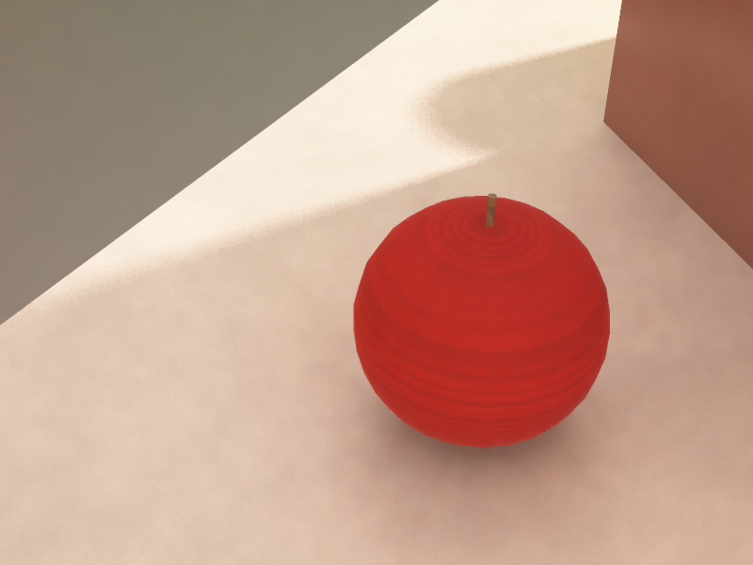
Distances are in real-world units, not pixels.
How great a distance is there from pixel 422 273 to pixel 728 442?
0.12 meters

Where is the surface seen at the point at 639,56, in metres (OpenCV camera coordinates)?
(0.109, -0.093, 0.509)

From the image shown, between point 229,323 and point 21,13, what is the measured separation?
2342 millimetres

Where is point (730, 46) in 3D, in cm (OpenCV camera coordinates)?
(12.9, -8.6, 44.9)

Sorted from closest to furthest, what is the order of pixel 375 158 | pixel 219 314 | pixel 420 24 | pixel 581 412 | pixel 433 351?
pixel 433 351
pixel 581 412
pixel 219 314
pixel 375 158
pixel 420 24

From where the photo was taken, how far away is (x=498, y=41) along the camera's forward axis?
60.8cm

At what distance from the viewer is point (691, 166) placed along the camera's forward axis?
49.0cm

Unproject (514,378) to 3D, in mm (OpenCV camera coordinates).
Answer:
(39, 27, 346)

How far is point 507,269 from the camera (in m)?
0.35

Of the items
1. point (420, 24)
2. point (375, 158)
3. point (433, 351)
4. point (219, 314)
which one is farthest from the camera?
point (420, 24)

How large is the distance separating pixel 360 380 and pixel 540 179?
5.69 inches

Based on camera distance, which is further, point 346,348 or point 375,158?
point 375,158

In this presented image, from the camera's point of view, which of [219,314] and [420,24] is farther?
[420,24]

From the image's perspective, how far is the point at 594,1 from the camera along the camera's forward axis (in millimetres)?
646

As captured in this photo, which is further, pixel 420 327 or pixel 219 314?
pixel 219 314

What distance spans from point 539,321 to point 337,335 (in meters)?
0.10

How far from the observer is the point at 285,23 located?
258.4 cm

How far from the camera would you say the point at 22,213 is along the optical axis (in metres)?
2.02

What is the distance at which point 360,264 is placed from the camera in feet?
1.52

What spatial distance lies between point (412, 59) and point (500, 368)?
0.919 feet

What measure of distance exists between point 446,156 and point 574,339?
7.40 inches

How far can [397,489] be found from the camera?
1.227 ft

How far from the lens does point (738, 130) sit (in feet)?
1.49
